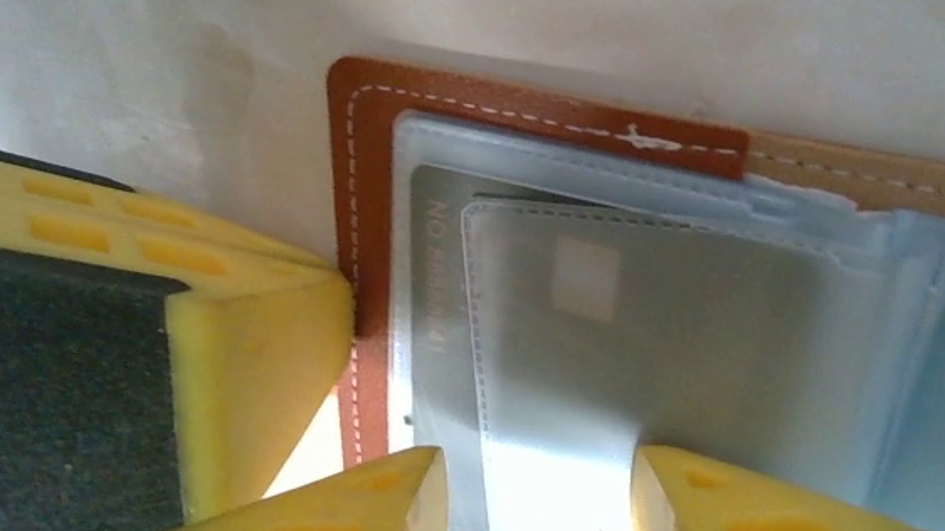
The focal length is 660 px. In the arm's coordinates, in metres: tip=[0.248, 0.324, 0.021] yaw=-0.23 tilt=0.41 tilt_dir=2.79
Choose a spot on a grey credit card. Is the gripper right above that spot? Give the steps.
Grey credit card: at (673, 323)
Going straight down, the gripper lands at: (567, 434)
Gap right in the picture ≈ 0.014 m
Gap up in the picture ≈ 0.023 m
Picture right, in the arm's axes = (cos(yaw), sin(yaw)) = (cos(-0.23), sin(-0.23)) = (0.974, -0.228)
Picture up, in the arm's axes = (-sin(yaw), cos(yaw)) = (0.228, 0.974)
Move = gap right × picture right + gap up × picture up = 0.014 × (0.974, -0.228) + 0.023 × (0.228, 0.974) = (0.019, 0.019) m
New position = tip + move = (0.248, 0.324) + (0.019, 0.019) = (0.267, 0.343) m
Length of the move = √(0.019² + 0.019²) = 0.027 m
Lined up (within 0.02 m)? 0.027 ≥ 0.02, so no
